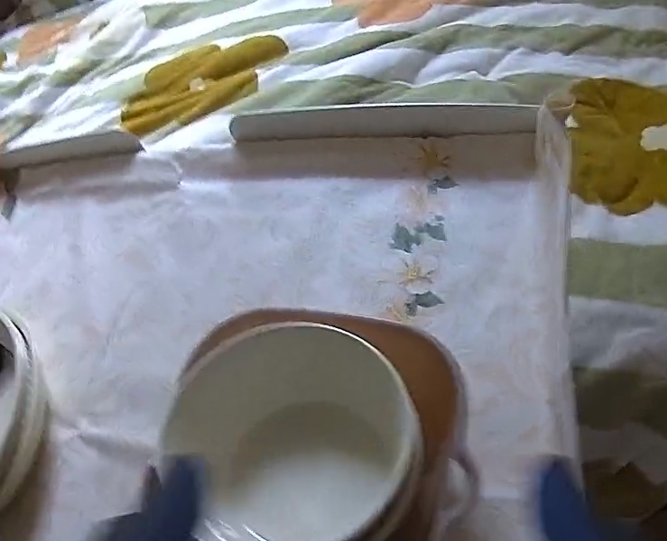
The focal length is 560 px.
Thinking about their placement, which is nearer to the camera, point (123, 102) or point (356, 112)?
point (356, 112)

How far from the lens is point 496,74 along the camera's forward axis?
764mm

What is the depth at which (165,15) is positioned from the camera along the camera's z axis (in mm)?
1134

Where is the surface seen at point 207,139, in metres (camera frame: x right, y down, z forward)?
(-0.119, -0.124, 0.503)

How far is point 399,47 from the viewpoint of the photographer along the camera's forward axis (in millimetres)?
838

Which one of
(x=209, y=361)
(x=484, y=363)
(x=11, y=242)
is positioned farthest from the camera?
(x=11, y=242)

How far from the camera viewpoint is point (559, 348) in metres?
0.28

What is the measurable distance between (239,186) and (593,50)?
0.61m

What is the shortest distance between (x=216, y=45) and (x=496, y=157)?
0.76 meters

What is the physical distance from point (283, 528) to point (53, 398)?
247mm

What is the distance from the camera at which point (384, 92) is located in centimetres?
79.0

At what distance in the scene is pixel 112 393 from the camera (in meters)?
0.38

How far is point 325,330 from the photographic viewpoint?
25.7 cm

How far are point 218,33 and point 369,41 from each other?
0.34 m

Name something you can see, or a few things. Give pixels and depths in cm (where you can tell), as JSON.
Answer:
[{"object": "white bowl", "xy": [297, 439], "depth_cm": 27.0}, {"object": "brown dish", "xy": [419, 376]}]

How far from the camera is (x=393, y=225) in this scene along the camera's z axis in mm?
395

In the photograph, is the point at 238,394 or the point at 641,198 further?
the point at 641,198

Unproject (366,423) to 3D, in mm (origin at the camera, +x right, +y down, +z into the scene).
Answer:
(16, 74, 261)
